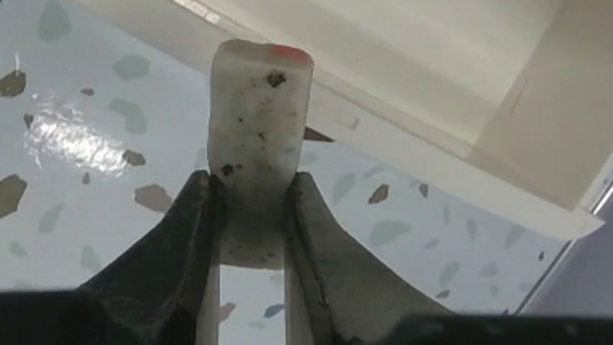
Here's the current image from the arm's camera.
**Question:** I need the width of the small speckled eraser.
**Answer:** ~2 cm.

